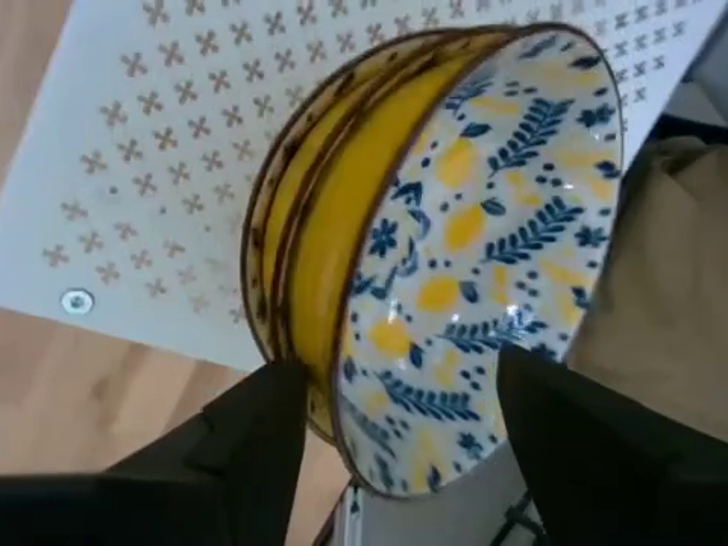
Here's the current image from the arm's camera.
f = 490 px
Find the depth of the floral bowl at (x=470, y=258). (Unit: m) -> 0.17
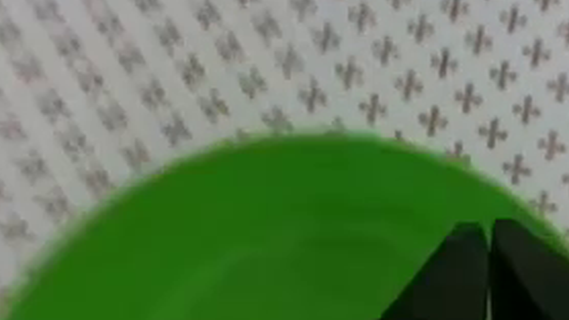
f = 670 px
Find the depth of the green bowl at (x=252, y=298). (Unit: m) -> 0.17
